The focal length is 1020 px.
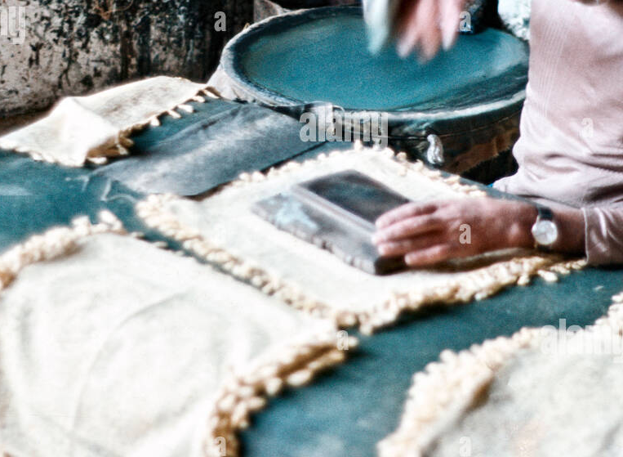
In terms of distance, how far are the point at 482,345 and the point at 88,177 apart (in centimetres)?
82

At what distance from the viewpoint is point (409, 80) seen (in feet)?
9.65

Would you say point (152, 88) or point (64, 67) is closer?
point (152, 88)

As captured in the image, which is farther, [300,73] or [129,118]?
[300,73]

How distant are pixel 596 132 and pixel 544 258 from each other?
0.49 meters

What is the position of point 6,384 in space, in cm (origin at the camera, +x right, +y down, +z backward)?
(-46, 23, -157)

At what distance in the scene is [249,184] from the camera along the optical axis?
187 cm

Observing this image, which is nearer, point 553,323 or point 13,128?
point 553,323

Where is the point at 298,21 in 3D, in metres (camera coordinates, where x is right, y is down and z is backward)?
(-0.04, -0.66, -3.24)

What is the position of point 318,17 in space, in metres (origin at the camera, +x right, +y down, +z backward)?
(0.02, -0.69, -3.29)

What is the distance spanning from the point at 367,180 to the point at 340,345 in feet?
1.55

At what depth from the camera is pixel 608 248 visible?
1696 mm

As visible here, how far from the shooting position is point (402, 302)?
1.51m

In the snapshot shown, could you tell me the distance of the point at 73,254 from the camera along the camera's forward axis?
163 cm

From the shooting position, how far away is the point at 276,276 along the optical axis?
1568 millimetres

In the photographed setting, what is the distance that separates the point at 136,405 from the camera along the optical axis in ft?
4.57

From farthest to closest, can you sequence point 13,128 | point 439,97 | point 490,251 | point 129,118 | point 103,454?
point 13,128, point 439,97, point 129,118, point 490,251, point 103,454

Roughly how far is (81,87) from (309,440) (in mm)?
3099

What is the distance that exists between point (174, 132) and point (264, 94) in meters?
0.71

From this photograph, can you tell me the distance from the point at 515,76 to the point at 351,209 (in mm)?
1416

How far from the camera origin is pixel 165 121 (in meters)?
2.12

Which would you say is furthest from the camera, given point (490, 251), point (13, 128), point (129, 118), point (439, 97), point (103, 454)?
point (13, 128)

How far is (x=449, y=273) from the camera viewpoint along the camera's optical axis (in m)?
1.61
